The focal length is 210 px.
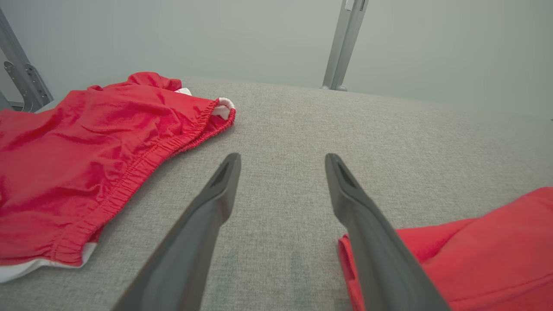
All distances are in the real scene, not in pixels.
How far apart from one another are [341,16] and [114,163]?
2.108ft

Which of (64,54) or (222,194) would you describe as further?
(64,54)

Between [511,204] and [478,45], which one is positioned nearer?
[511,204]

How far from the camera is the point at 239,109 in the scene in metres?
0.295

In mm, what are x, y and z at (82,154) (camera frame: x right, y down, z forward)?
(-190, 6, 200)

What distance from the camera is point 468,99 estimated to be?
29.43 inches

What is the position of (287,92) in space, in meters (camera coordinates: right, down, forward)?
(0.020, -0.097, 0.362)

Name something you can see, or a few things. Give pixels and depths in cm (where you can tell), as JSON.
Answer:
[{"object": "metal post", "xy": [343, 43], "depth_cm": 63.2}, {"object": "garment", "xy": [475, 250]}, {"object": "red clothing", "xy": [86, 146], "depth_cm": 21.1}]

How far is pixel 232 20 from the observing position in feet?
1.907

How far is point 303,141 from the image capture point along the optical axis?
25.1 centimetres

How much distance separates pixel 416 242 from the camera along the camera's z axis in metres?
0.160

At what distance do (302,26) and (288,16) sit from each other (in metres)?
0.046

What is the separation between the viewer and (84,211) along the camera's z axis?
15.1 centimetres

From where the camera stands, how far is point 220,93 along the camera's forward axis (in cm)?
33.4

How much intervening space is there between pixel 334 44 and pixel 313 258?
0.634 meters

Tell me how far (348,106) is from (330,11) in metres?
0.386

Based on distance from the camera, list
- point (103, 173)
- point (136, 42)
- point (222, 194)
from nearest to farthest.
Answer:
point (222, 194)
point (103, 173)
point (136, 42)

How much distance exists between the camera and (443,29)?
599 millimetres
